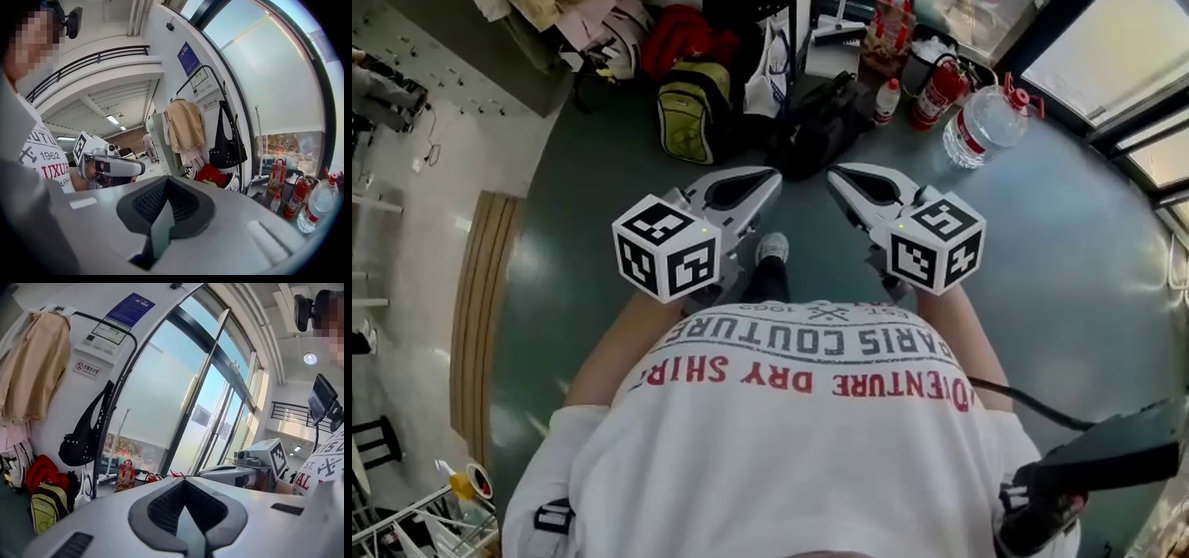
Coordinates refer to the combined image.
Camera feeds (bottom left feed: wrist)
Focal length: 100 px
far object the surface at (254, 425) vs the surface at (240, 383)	the surface at (254, 425)
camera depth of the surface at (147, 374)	1.25 m
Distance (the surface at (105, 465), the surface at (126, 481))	0.53 m
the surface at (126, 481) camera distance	1.00 m
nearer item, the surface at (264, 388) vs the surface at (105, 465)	the surface at (105, 465)
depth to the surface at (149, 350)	1.20 m
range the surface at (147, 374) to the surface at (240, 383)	2.15 m
